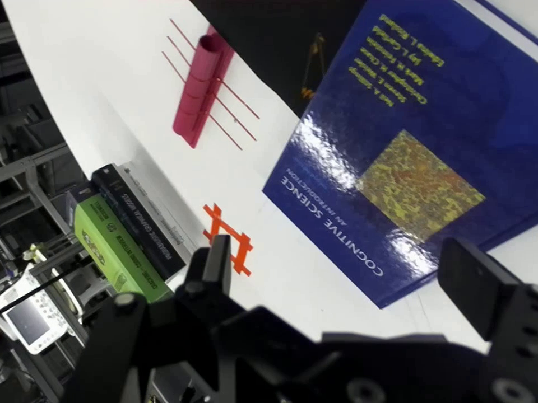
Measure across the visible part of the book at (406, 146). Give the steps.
Real span ~ 18.2 cm
Edge pixels: (321, 83), (522, 231)
Span in pixels = sqrt((522 - 321)**2 + (231 - 83)**2) = 250 px
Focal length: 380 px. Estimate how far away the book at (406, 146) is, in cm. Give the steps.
Distance = focal length * real span / span in pixels = 380 * 18.2 / 250 = 27.7 cm
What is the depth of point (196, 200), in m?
0.647
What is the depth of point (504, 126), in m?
0.241
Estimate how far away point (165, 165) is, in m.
0.663
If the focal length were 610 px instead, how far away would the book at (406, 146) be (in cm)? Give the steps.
Distance = focal length * real span / span in pixels = 610 * 18.2 / 250 = 44.4 cm
